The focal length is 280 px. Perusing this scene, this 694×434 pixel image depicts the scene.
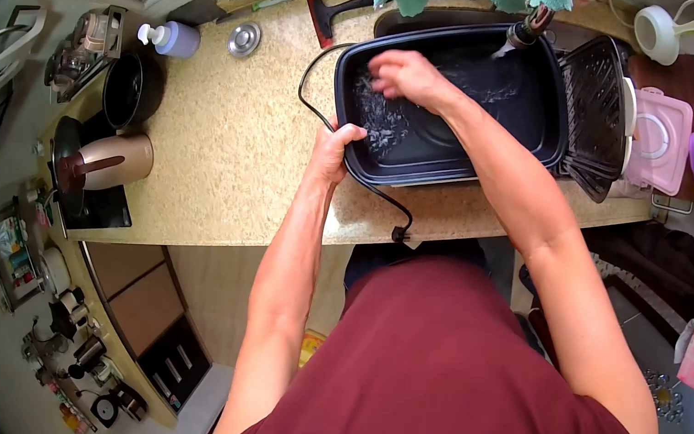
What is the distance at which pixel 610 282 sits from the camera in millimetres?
1260

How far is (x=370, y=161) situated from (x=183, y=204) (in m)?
0.528

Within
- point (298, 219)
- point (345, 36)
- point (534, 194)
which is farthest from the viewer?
point (345, 36)

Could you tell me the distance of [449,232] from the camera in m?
0.569

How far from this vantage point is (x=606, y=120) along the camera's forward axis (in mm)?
280

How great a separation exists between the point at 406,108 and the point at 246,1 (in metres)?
0.456

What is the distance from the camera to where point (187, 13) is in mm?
444

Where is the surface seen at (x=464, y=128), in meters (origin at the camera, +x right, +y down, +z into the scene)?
(0.146, -0.111, 0.321)

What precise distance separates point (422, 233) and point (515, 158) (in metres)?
0.322

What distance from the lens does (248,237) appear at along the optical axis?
66.7 cm

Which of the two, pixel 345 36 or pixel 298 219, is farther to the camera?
pixel 345 36

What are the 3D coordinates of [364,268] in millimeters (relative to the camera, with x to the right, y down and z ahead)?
(40, 121, 659)

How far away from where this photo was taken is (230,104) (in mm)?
572

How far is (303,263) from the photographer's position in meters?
0.393

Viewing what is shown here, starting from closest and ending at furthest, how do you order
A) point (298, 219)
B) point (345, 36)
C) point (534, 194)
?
point (534, 194), point (298, 219), point (345, 36)

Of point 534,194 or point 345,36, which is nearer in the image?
point 534,194

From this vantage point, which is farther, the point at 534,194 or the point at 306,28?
the point at 306,28

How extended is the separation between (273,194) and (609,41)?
2.289 ft

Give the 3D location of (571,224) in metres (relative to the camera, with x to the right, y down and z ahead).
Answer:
(0.242, 0.011, 0.237)

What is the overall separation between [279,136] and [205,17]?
1.219 feet

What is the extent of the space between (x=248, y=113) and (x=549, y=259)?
610 mm

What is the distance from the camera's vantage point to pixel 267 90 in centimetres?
54.9

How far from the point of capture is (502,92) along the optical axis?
14.84 inches
